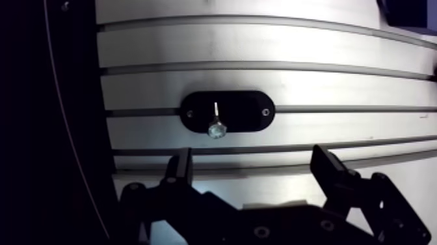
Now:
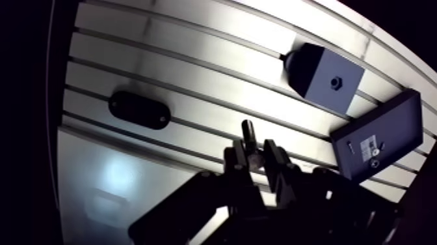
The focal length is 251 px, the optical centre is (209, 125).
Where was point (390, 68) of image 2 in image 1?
out of view
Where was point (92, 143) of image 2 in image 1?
hidden
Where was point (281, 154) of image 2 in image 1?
on the gripper
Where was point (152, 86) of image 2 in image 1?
[236, 73]
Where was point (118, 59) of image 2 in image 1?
[176, 49]
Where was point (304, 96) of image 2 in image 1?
[424, 24]
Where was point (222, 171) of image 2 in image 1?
[345, 158]
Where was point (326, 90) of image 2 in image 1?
out of view
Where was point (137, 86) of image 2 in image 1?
[216, 79]
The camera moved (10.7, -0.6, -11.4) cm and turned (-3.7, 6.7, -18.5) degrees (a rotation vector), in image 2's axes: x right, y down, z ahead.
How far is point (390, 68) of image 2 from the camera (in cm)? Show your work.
Match in image 1: out of view, so can't triangulate
Estimated depth: about 35.8 cm
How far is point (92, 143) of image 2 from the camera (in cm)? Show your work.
Match in image 1: hidden, so can't triangulate
Estimated depth: about 40.3 cm
